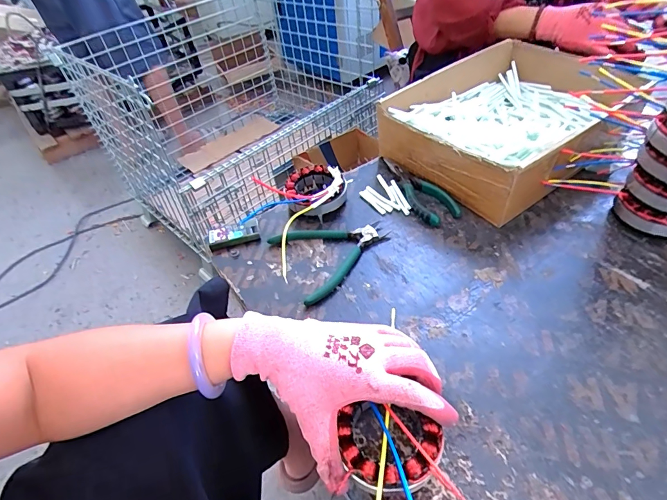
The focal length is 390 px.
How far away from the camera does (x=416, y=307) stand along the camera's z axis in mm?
423

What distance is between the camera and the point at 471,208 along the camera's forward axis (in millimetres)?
515

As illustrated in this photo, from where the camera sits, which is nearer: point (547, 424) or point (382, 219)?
point (547, 424)

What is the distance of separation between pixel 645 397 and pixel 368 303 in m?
0.259

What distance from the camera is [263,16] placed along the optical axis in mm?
1617

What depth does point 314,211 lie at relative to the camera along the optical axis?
0.525 m

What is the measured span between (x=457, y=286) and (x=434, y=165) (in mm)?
177

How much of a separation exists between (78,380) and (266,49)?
5.091ft

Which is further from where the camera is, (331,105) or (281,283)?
(331,105)

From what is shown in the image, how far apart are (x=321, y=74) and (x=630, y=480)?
4.925ft

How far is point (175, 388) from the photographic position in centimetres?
31.7

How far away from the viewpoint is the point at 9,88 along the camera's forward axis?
1.904 metres

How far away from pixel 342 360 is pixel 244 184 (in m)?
0.886

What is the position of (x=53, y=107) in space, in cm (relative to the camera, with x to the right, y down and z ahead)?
(-139.8, -71.1, 195.1)

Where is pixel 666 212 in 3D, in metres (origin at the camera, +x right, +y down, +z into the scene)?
(0.372, -0.042, 0.437)

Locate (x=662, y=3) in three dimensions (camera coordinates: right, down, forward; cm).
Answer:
(58.0, -43.4, 68.7)

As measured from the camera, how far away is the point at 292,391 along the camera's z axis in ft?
0.966

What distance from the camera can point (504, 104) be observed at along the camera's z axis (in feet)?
2.144

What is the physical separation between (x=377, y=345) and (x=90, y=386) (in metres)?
0.225

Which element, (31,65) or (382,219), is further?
(31,65)

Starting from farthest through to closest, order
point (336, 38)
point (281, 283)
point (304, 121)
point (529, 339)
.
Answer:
point (336, 38), point (304, 121), point (281, 283), point (529, 339)

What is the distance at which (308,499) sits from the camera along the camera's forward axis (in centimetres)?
79.2

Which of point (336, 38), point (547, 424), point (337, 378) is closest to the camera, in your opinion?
point (337, 378)
